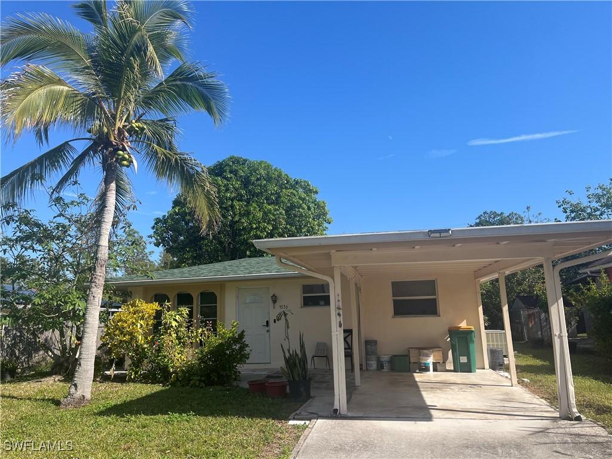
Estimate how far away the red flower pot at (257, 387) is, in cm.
739.1
